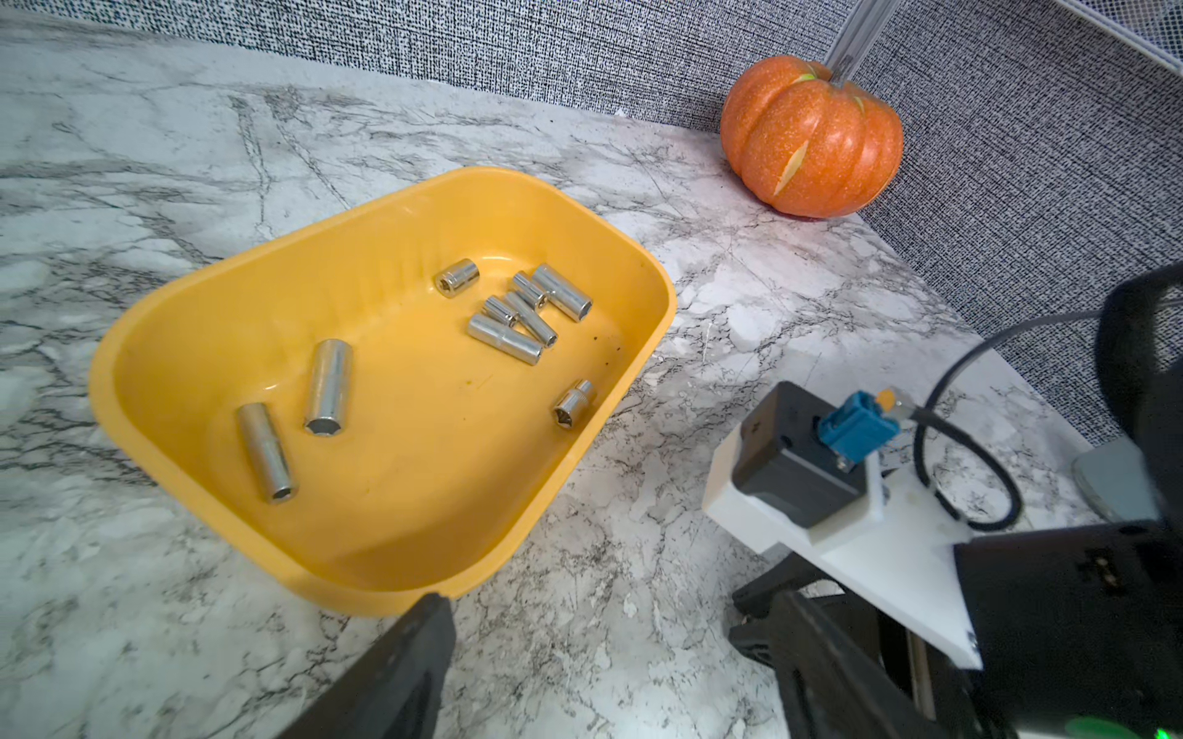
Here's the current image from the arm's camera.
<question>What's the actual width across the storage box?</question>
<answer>Around 15.7 centimetres.</answer>
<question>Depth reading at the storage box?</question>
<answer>Around 17.8 centimetres.</answer>
